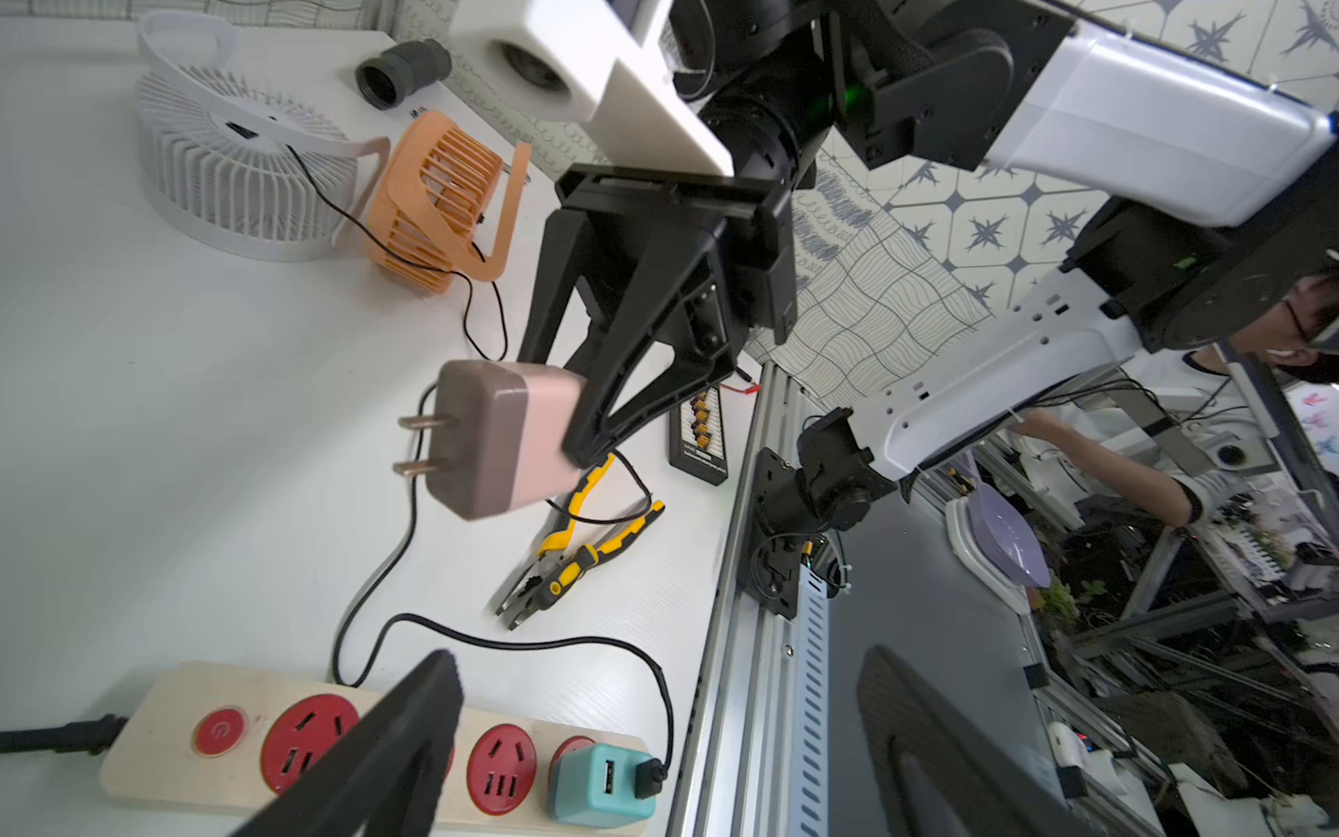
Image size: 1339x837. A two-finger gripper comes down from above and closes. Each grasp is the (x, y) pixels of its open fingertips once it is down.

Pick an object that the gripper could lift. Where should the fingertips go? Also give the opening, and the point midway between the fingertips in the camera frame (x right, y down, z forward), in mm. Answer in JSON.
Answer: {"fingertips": [[588, 531], [619, 574]], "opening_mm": 40, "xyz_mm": [-47, 110, 382]}

